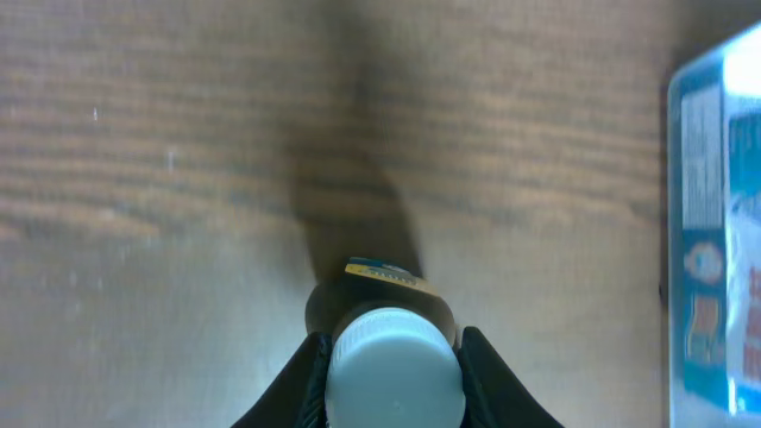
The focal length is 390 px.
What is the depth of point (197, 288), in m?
0.181
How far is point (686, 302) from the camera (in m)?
0.196
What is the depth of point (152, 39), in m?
0.185
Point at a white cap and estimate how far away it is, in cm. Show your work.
Position in the image: (395, 373)
Edges: (329, 367), (459, 367)
Span in the image = 459 - 329 = 130 px
Physical span ~ 2.5 cm
Depth = focal length * physical span / span in the image = 390 * 2.5 / 130 = 7.5 cm
